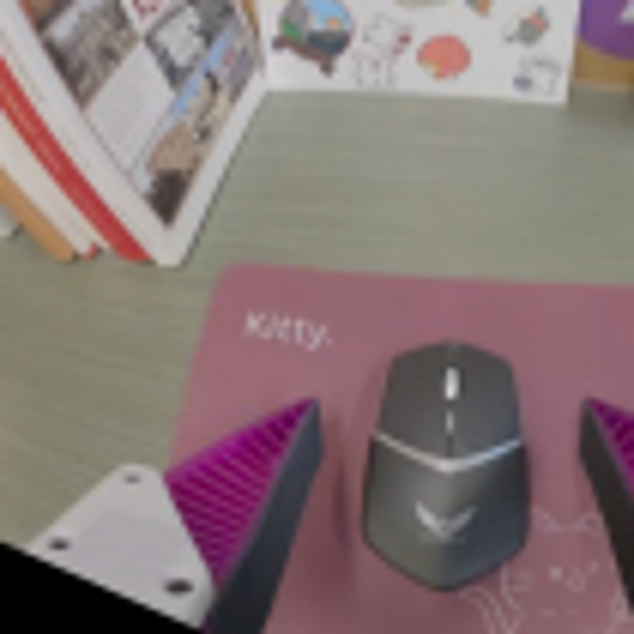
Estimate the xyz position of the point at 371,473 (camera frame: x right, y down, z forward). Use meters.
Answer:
(0.018, 0.060, 0.195)

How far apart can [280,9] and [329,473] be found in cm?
28.2

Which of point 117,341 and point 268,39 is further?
point 268,39

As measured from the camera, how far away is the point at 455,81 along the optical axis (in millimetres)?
318

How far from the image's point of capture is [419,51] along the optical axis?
308 mm

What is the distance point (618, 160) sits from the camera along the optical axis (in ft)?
0.913

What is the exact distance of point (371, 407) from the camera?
0.236m

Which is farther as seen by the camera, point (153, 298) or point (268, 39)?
point (268, 39)

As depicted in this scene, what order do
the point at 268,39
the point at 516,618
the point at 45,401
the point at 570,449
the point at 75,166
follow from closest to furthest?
1. the point at 516,618
2. the point at 570,449
3. the point at 75,166
4. the point at 45,401
5. the point at 268,39

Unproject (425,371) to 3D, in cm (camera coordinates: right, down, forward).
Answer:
(4.3, 2.3, 21.2)

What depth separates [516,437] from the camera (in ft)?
0.628

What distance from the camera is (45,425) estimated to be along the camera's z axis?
0.262 m

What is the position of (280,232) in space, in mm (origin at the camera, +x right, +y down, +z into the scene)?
(-21, -46, 295)

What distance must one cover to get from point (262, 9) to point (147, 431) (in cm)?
26.9

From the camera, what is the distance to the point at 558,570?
185 mm

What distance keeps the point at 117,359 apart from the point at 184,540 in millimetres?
198

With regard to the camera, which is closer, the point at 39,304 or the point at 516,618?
the point at 516,618

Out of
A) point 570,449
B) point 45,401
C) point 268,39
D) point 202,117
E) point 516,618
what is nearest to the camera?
point 516,618

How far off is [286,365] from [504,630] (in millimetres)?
156

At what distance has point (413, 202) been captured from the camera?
0.289 m

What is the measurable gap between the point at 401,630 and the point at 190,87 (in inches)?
11.74

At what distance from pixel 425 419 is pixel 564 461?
0.068 metres

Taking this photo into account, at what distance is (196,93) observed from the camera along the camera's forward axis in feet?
0.958
